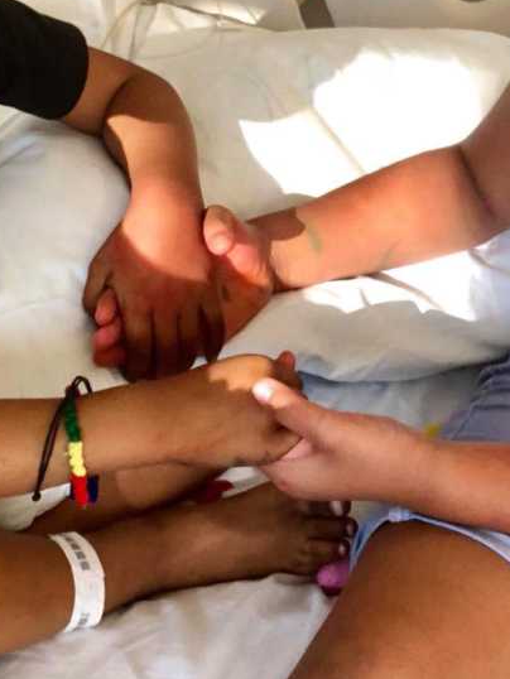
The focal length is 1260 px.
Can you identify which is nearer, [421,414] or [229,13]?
[421,414]

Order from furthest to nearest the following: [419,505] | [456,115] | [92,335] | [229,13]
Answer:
1. [229,13]
2. [456,115]
3. [92,335]
4. [419,505]

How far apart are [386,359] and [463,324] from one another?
0.26 feet

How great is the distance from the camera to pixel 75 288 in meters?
1.08

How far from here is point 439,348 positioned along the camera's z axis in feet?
3.71

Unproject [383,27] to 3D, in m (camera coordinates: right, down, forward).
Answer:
(0.17, -0.41, 1.61)

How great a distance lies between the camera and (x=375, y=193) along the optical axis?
1.14 m

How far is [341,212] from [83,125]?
0.27 metres

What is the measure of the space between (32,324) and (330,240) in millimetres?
278

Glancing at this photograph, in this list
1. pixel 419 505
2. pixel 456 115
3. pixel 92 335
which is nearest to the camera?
pixel 419 505

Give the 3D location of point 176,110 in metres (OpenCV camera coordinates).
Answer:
(-0.08, -0.22, 1.19)

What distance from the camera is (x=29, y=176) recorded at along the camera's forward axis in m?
1.14

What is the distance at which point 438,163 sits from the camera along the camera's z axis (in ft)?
3.70

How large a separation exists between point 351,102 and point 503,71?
0.17 meters

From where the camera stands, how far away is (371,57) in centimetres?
133

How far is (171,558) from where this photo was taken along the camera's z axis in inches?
39.6

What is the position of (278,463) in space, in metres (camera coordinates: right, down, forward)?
(0.02, 0.08, 0.89)

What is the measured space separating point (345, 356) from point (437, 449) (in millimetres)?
262

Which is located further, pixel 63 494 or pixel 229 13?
pixel 229 13

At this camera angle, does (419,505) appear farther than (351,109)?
No

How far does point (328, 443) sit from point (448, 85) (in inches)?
22.6

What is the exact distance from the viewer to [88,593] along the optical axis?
953 millimetres

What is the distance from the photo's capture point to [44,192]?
3.68 ft
